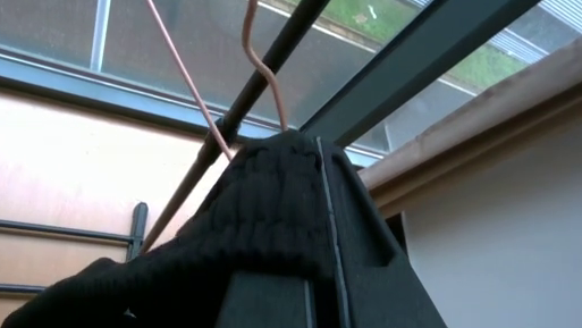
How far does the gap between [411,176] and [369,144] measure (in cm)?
41.5

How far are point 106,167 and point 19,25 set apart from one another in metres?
0.453

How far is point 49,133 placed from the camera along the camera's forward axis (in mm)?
1066

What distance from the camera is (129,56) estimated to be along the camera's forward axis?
1113mm

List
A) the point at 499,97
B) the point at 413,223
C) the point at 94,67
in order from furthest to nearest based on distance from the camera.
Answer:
the point at 413,223 → the point at 94,67 → the point at 499,97

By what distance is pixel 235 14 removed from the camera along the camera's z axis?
993 mm

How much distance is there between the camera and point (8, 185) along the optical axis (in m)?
0.956

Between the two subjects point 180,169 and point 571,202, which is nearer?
point 571,202

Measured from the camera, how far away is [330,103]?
1305 mm

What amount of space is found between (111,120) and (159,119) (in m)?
0.151

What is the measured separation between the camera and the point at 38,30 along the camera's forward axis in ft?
3.296

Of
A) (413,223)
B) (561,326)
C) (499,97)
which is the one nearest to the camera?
(499,97)

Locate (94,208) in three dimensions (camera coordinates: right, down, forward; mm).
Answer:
(-575, 129, 1046)

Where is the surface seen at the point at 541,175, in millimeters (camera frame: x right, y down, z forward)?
(701, 32, 1044)

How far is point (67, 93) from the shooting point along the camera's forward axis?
1.096m

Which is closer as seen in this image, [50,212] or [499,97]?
[499,97]

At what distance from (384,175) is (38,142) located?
110.0 cm

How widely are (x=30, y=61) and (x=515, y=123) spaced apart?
1.271 metres

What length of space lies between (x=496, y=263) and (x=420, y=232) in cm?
30.3

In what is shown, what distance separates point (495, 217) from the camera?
1.140 metres

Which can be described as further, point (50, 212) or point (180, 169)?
point (180, 169)

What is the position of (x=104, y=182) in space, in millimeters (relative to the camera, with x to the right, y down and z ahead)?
(-568, 54, 1091)

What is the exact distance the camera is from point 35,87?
41.99 inches
